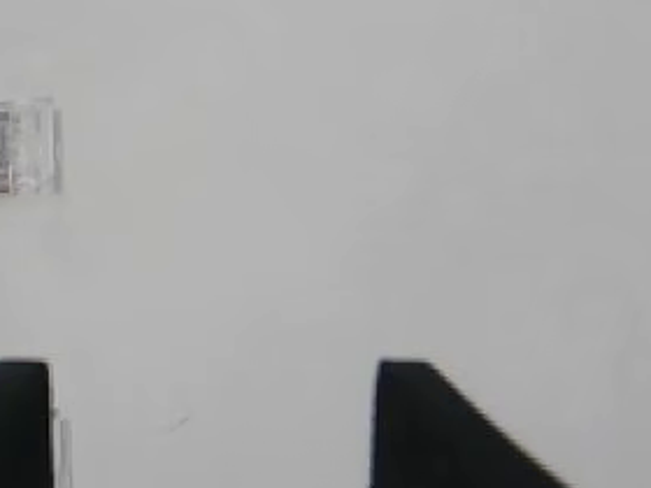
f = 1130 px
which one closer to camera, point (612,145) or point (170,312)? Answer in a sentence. Comparing point (612,145) with point (170,312), the nearer to the camera is point (170,312).
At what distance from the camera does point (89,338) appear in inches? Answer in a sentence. Along the camera's viewing axis, point (89,338) is 12.9 inches out.
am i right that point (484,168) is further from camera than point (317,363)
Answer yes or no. Yes.
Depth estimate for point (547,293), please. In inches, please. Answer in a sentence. From where the picture was taken, point (547,293) is about 14.4 inches away.
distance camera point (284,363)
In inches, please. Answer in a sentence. The camera is separated from point (284,363) by 13.2 inches.
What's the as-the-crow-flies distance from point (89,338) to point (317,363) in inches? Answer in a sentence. Taking depth into account, point (89,338) and point (317,363) are 2.7 inches apart.
